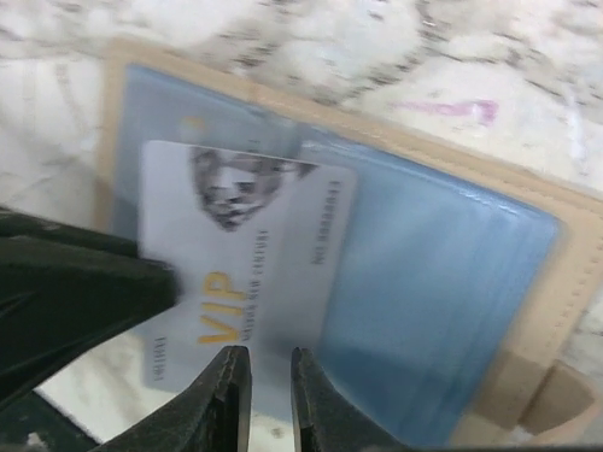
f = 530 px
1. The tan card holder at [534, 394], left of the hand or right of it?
Right.
